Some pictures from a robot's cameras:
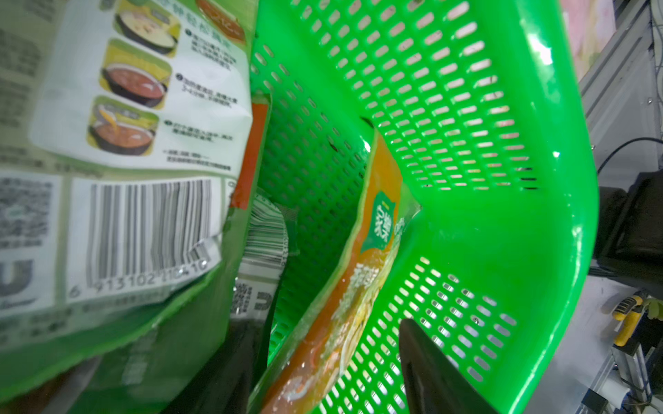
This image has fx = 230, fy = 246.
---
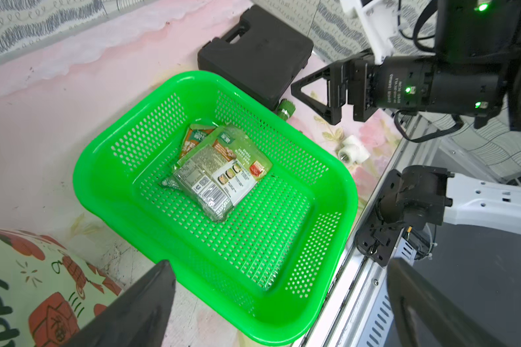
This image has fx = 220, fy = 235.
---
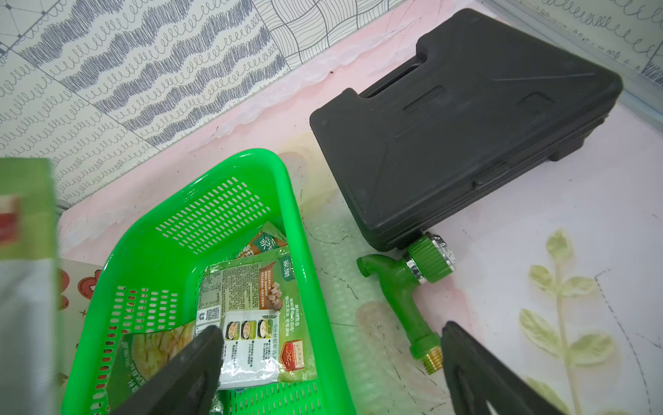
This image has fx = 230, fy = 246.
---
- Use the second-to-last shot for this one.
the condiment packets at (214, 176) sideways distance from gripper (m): 0.116 to the left
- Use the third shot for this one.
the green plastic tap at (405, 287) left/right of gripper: right
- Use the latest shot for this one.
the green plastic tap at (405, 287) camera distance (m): 0.211
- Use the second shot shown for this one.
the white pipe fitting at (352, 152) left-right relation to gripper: right
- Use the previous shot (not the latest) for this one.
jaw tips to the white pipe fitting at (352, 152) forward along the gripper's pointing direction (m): 0.363
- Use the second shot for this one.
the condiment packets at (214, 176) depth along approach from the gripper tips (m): 0.266
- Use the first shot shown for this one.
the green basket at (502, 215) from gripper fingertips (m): 0.128
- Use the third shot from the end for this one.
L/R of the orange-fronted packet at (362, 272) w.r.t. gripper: right
